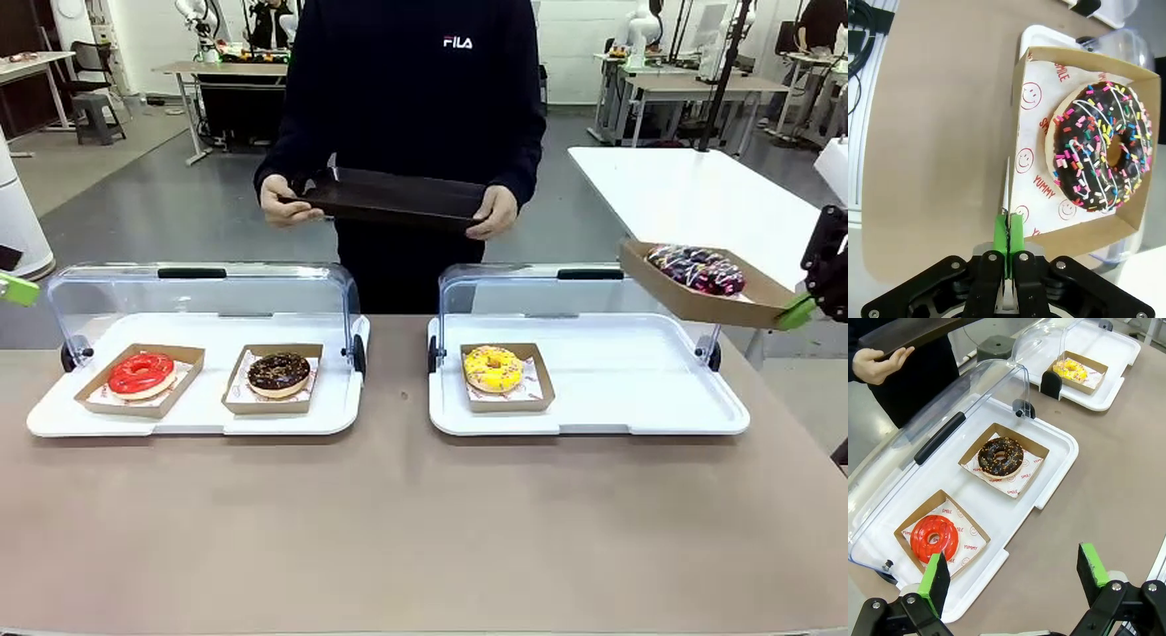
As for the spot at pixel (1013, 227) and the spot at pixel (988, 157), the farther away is the spot at pixel (988, 157).
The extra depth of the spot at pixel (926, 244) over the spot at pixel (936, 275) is 31.1cm.
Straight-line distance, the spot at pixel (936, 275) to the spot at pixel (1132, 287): 85.6cm.
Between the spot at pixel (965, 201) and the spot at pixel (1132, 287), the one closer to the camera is the spot at pixel (965, 201).
